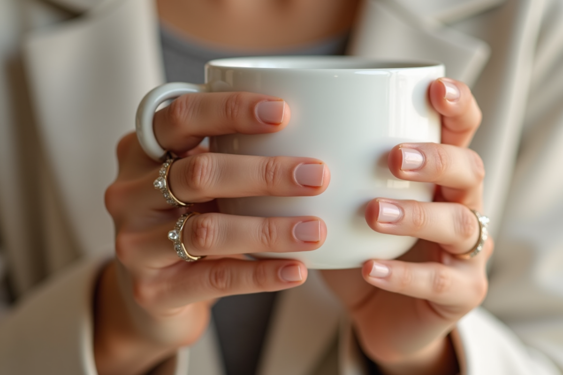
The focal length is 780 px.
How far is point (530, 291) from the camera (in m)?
0.475
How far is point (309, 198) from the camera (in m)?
0.299
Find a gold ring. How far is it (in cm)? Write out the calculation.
Pixel: (166, 183)
Edge pixels: (166, 154), (174, 206)
Apparent size = √((174 - 166)² + (206 - 154)²) = 53 px
Physical size ≈ 2.2 cm
Depth = focal length · physical size / apparent size = 780 · 2.2 / 53 = 32.4 cm
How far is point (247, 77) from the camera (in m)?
0.300
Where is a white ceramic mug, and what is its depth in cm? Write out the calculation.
Pixel: (334, 137)
Edge pixels: (226, 58), (413, 238)
Apparent size = √((413 - 226)² + (238 - 58)²) = 260 px
Physical size ≈ 10.0 cm
Depth = focal length · physical size / apparent size = 780 · 10.0 / 260 = 30.0 cm
